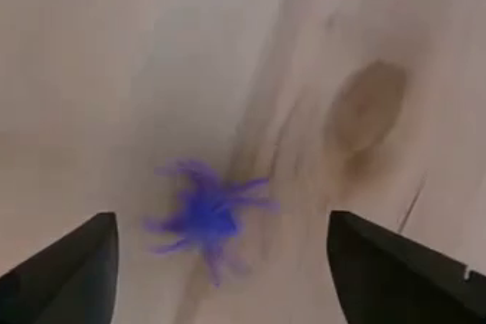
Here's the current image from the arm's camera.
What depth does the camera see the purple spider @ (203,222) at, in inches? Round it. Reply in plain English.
From the lens, the purple spider @ (203,222) is about 5 inches away.
